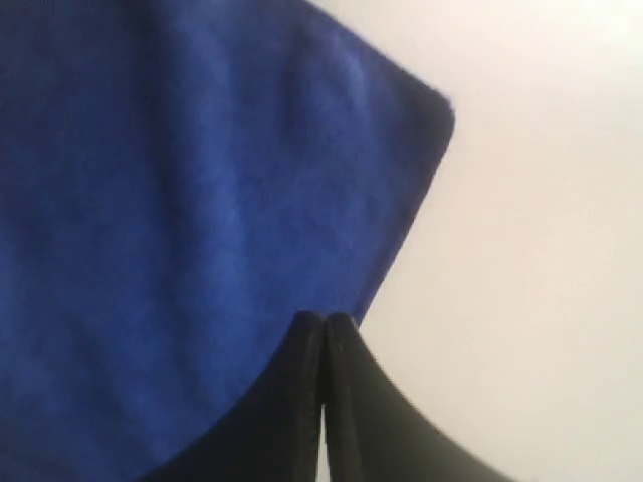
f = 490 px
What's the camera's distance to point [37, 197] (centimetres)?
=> Point [37, 197] sits about 17.6 cm away.
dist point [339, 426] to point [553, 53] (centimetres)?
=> About 20.9 cm.
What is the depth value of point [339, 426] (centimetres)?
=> Depth: 7.5 cm.
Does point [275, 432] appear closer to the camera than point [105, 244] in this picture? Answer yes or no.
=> Yes.
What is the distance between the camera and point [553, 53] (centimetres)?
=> Close to 22.4 cm.
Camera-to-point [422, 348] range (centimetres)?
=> Estimated at 22.1 cm.
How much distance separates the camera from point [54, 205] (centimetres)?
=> 17.8 cm.
